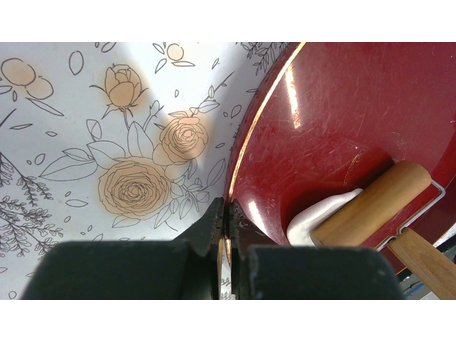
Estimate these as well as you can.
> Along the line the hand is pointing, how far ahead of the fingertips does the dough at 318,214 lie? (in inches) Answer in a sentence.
The axial distance from the jaws to the dough at 318,214 is 0.4 in.
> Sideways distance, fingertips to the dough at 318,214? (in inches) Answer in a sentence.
The lateral offset of the dough at 318,214 from the gripper fingertips is 2.8 in to the right.
